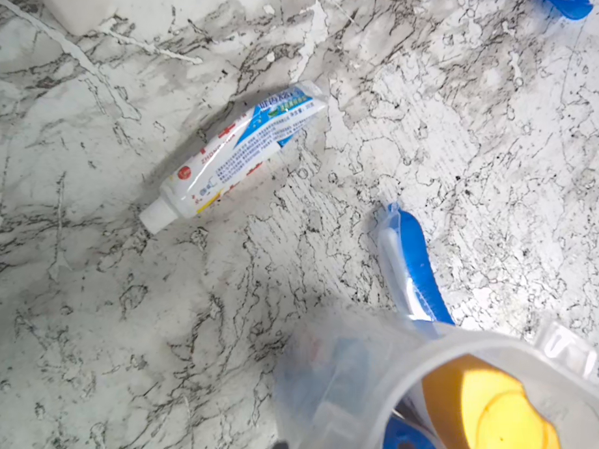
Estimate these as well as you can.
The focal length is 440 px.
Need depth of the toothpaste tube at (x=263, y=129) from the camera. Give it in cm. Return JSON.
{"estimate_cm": 20.3}
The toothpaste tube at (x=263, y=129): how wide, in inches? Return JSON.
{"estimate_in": 0.8}
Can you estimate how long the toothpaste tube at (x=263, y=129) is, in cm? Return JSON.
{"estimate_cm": 9.5}
